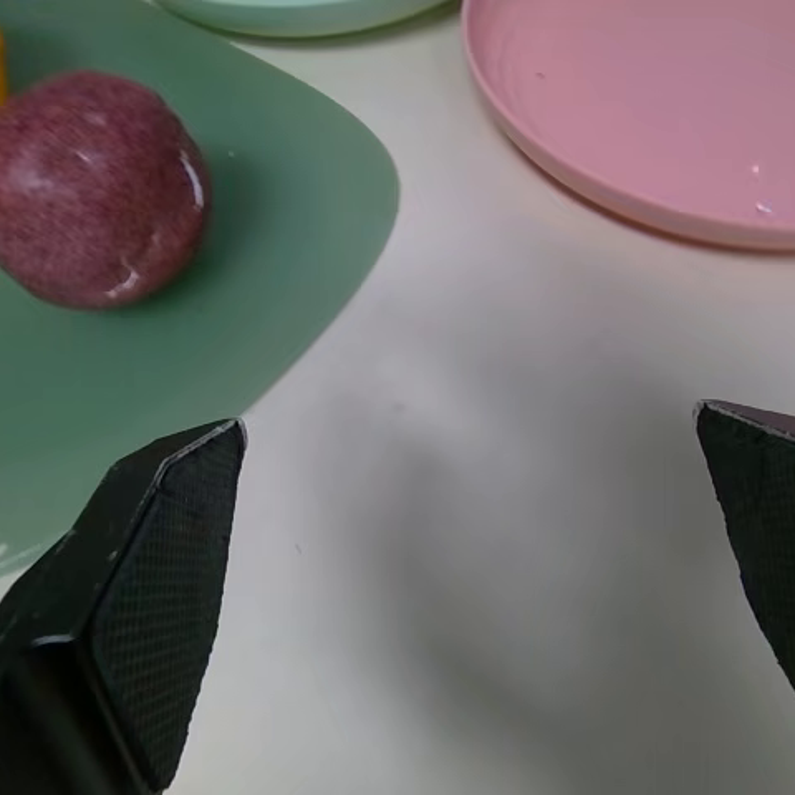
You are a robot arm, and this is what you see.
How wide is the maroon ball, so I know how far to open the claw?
2.3 inches.
